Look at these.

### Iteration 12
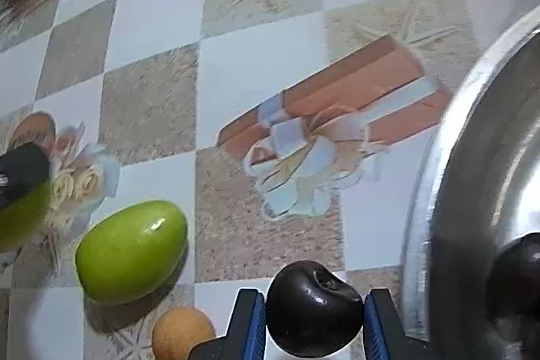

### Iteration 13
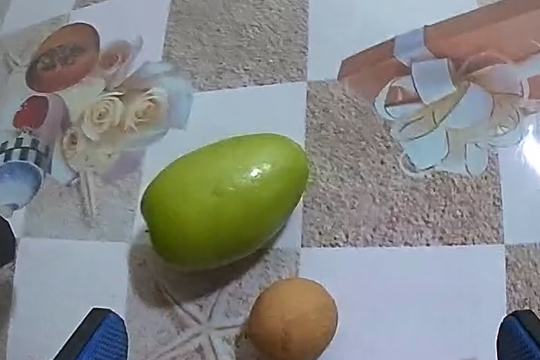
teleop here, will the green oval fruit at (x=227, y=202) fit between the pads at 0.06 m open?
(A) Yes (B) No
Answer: A
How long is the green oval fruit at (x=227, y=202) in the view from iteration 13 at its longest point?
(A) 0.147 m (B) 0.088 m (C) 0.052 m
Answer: C
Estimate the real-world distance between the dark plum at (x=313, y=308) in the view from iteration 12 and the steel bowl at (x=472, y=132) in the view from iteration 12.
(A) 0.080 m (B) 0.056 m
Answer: A
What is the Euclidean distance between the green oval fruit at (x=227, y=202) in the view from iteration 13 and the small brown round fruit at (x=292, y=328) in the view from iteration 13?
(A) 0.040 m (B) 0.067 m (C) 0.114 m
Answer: A
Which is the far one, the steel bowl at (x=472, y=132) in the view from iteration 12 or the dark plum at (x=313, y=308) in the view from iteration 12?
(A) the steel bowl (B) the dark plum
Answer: A
